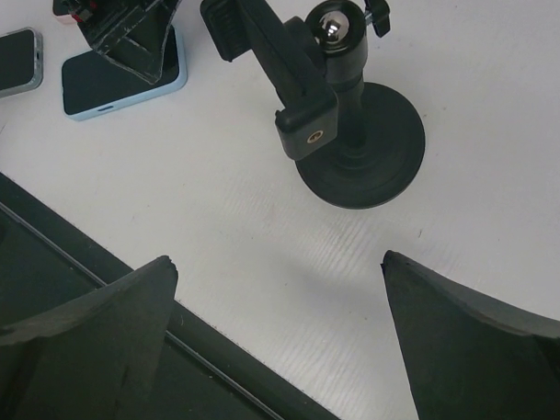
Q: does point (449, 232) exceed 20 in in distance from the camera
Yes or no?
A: No
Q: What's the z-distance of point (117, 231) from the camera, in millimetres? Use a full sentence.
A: In this image, the depth of point (117, 231) is roughly 375 mm.
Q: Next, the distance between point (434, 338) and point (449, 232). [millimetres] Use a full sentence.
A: A string stretched from point (434, 338) to point (449, 232) would measure 217 mm.
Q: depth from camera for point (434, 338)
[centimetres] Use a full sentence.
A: In camera coordinates, point (434, 338) has a depth of 9.9 cm.
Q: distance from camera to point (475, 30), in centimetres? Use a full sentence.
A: Point (475, 30) has a depth from the camera of 30.9 cm.
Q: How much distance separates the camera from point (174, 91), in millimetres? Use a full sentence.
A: The z-distance from the camera to point (174, 91) is 379 mm.
